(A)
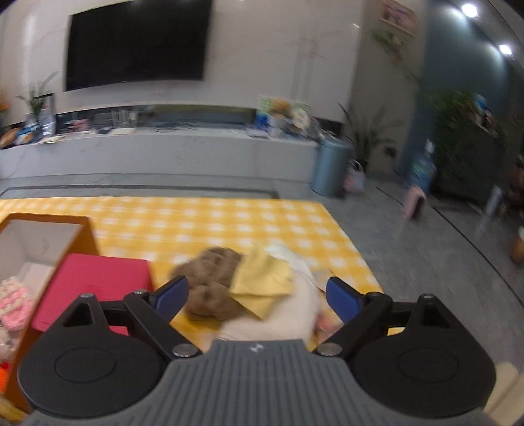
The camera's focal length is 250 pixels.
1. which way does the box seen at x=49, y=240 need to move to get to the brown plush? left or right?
right
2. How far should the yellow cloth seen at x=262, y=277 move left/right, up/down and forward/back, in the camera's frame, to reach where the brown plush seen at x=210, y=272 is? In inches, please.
left: 3.0 in, then up: 0.2 in, then forward: 0.3 in
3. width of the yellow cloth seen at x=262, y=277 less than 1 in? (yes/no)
no
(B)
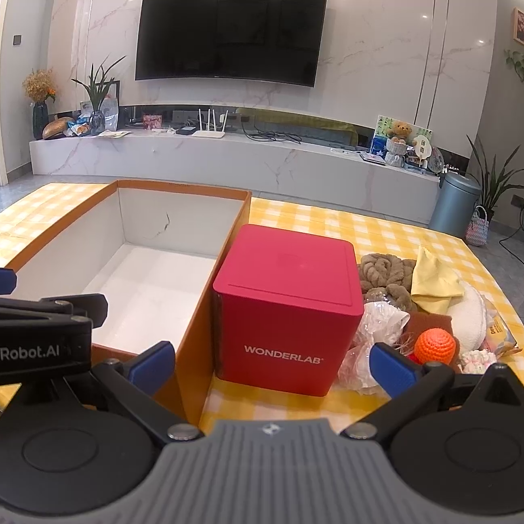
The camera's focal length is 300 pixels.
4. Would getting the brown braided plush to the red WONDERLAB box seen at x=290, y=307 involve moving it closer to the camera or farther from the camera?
closer
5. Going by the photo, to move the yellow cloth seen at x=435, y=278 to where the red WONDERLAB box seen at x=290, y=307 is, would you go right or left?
left
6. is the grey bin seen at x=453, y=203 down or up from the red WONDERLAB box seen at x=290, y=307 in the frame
up
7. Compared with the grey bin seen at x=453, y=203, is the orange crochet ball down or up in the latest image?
down
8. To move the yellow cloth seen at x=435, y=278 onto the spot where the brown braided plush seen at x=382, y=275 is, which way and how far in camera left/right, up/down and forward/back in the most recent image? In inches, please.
left: 2.8 in, then up: 0.2 in, then forward: 0.7 in
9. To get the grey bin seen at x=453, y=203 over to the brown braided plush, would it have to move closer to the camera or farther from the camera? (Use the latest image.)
closer
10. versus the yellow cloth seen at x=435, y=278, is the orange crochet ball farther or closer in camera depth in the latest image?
closer
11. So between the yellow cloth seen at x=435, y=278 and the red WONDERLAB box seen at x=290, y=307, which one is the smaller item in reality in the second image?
the yellow cloth
